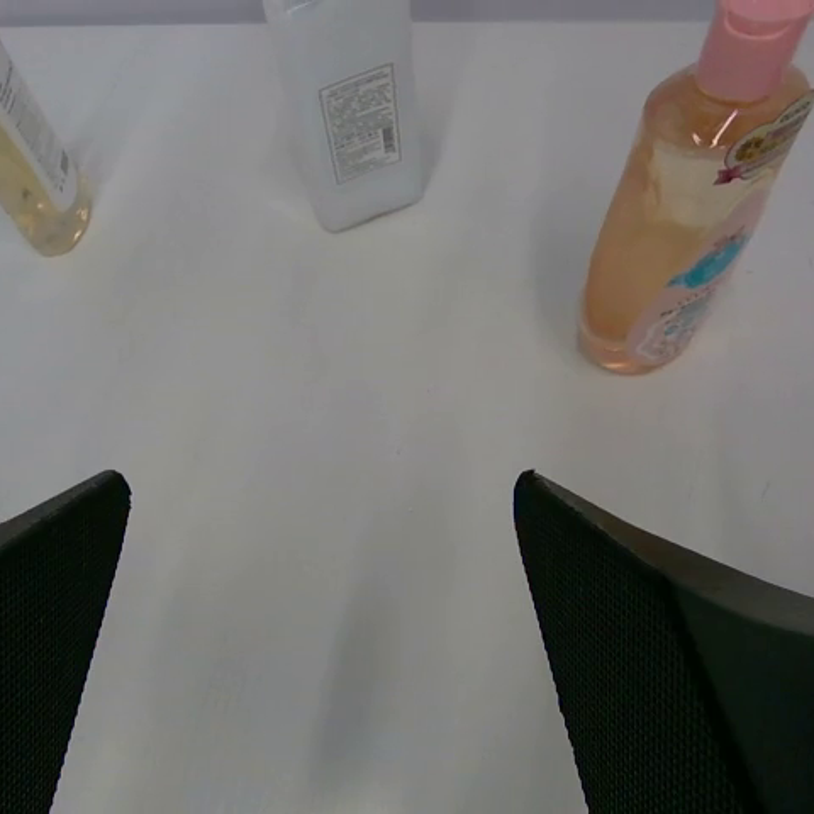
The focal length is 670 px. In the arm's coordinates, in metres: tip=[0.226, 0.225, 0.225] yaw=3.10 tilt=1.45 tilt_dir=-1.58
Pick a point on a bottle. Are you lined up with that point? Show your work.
Bottle: pixel (723, 119)
Going straight down, the gripper lands at: (415, 669)
Gap right in the picture ~ 0.143 m
Gap up in the picture ~ 0.157 m
Picture right, in the arm's axes = (cos(yaw), sin(yaw)) = (cos(3.10), sin(3.10)) = (-0.999, 0.042)
Picture up, in the arm's axes = (-sin(yaw), cos(yaw)) = (-0.042, -0.999)
Move = gap right * picture right + gap up * picture up = 0.143 * (-0.999, 0.042) + 0.157 * (-0.042, -0.999) = (-0.149, -0.151) m
Target = tip + move = (0.226, 0.225) + (-0.149, -0.151) = (0.077, 0.074) m
Distance to move = sqrt((-0.149)**2 + (-0.151)**2) = 0.212 m
Lined up (within 0.02 m)? 0.212 >= 0.02, so no
